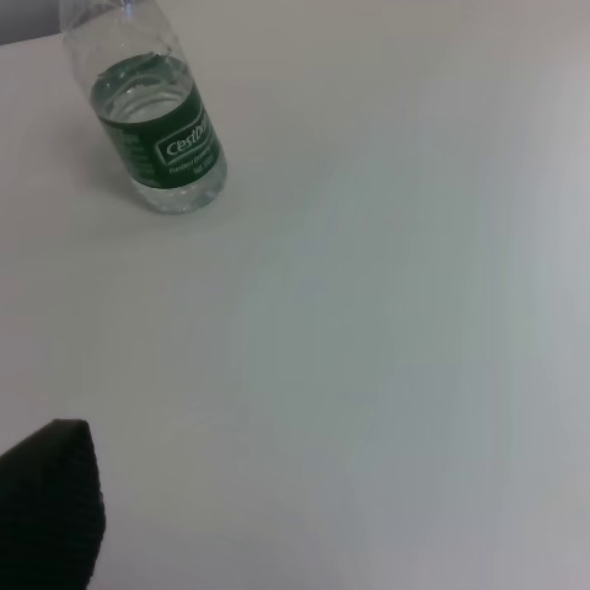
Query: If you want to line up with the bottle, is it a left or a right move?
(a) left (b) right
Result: (a) left
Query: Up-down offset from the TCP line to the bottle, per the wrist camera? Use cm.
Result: Up 0.2 cm
